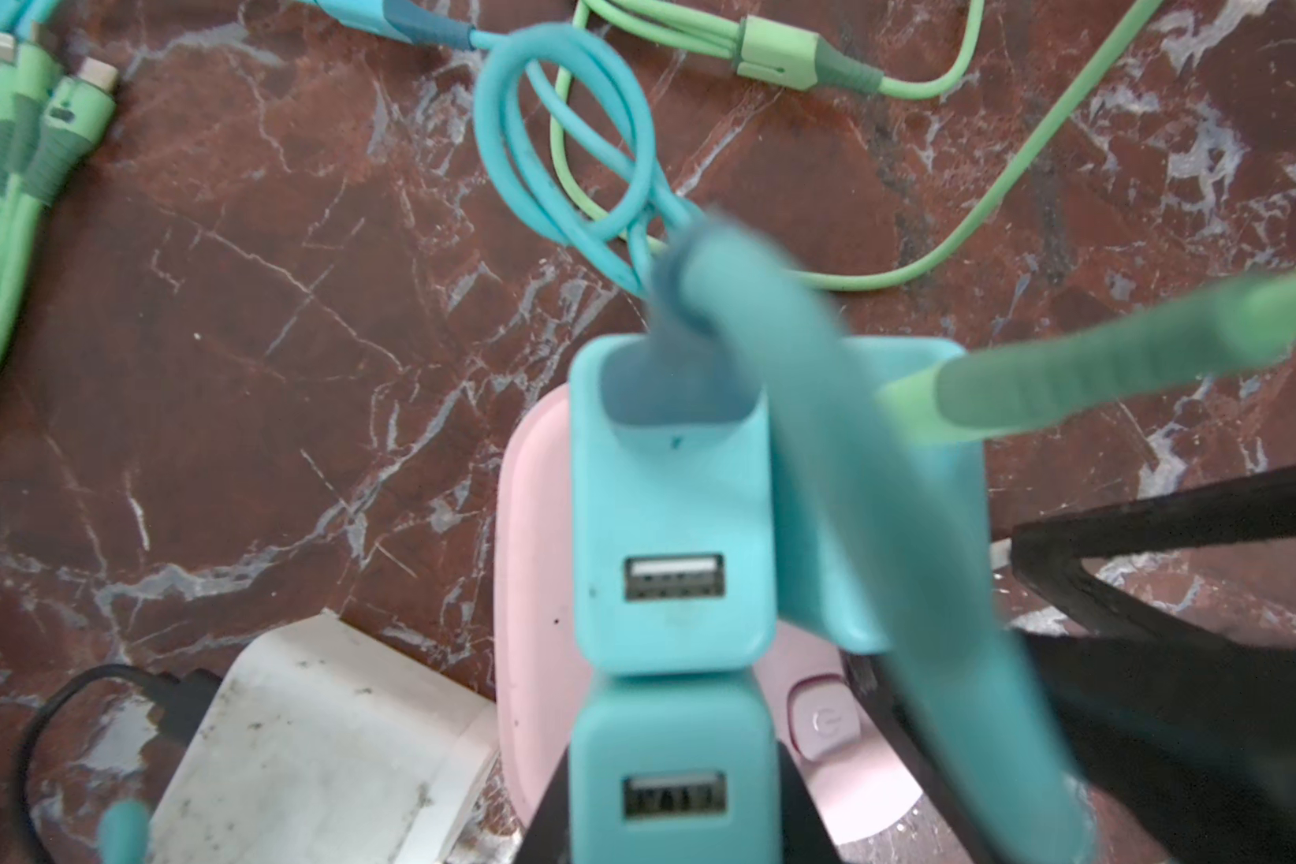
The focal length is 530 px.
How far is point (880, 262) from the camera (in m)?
0.154
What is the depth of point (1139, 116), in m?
0.160
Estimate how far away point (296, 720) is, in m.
0.112
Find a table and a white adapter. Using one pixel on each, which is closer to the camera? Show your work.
Table: at (262, 286), depth ≈ 14.5 cm
White adapter: at (303, 769), depth ≈ 11.1 cm
Depths: 11.1 < 14.5
Closer: white adapter
